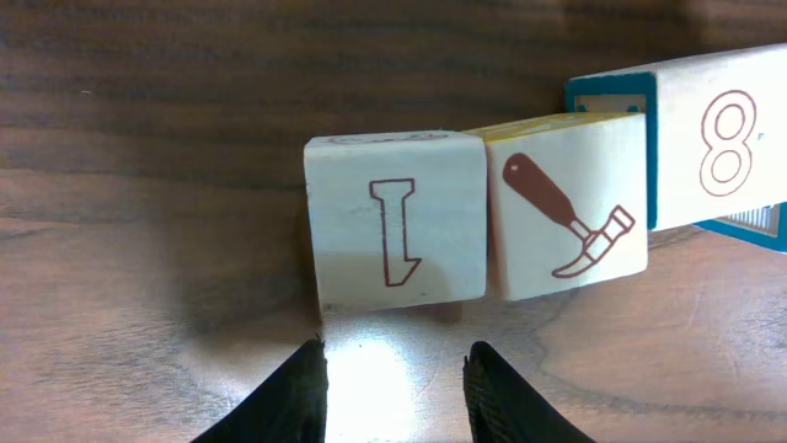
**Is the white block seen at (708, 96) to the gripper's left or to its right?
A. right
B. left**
A. right

